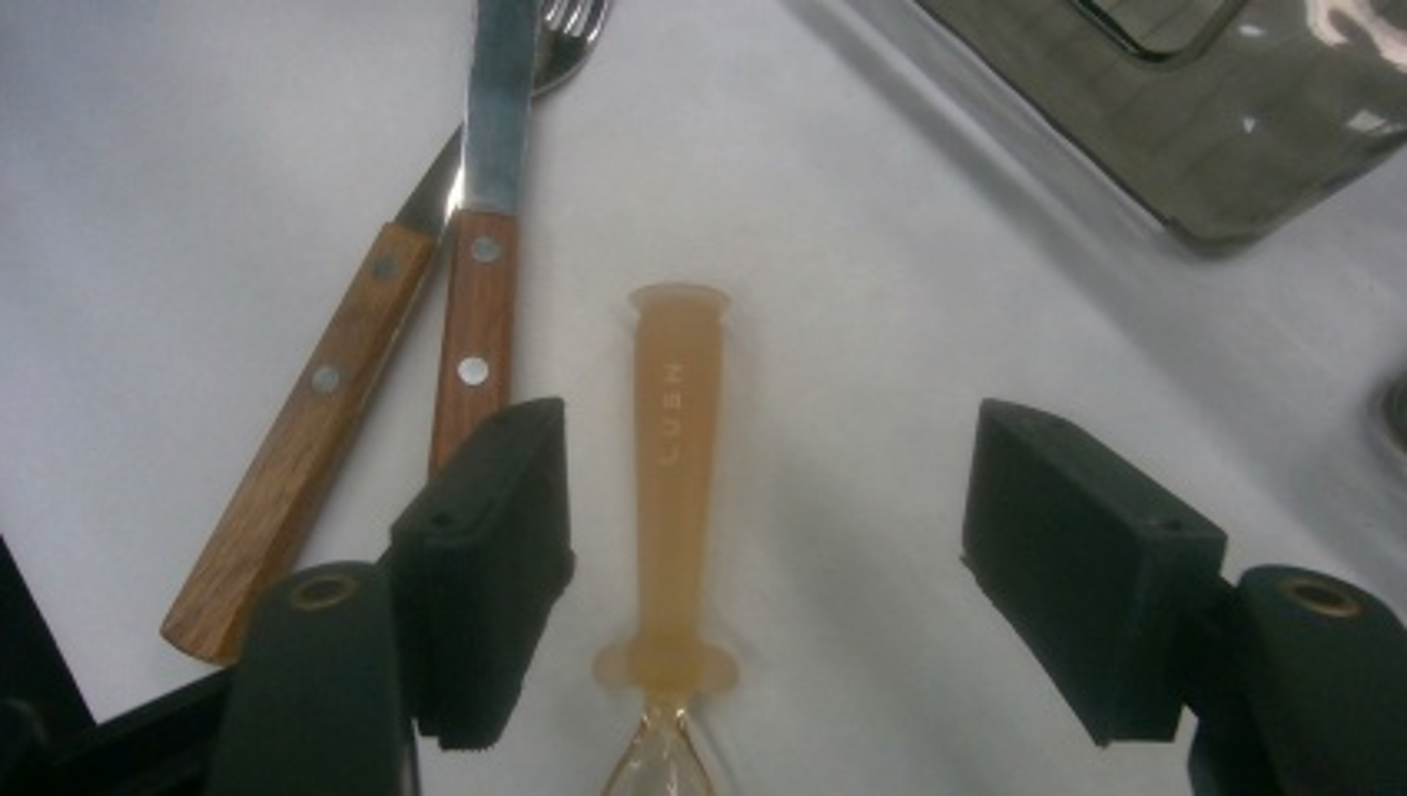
Measured across, the knife handle at pixel (270, 512) comes to 15 millimetres.
The physical length of the knife handle at pixel (270, 512) comes to roughly 97 millimetres.
